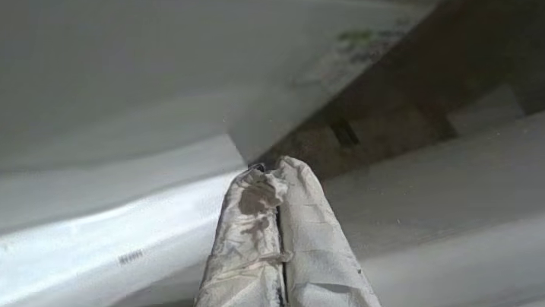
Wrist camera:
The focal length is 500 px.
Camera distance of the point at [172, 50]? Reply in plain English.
The point at [172, 50] has a depth from the camera of 11.1 in.
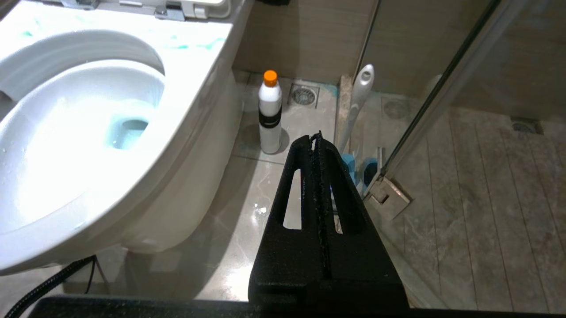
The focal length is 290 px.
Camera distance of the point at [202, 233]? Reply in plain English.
The point at [202, 233] has a depth from the camera of 29.0 in.
